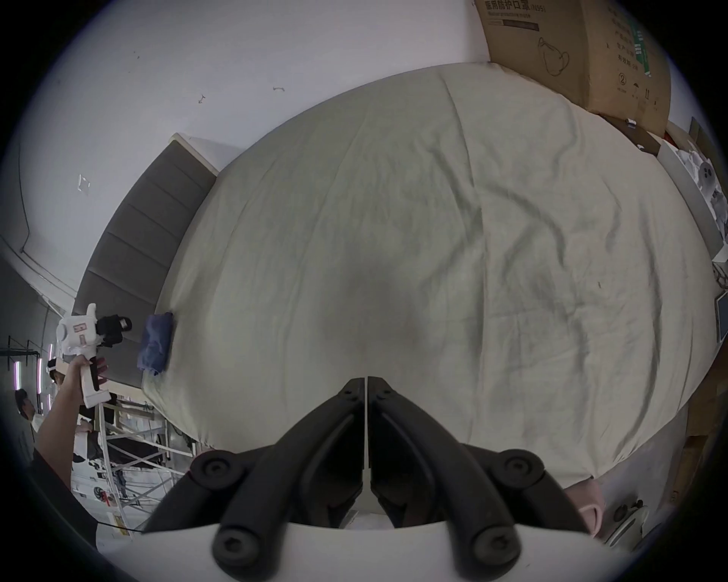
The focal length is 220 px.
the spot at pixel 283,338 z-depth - 25 centimeters.
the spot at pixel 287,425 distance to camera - 21 centimeters.
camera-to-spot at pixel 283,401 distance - 22 centimeters.
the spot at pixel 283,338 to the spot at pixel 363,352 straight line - 11 centimeters.
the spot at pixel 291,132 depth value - 61 centimeters.
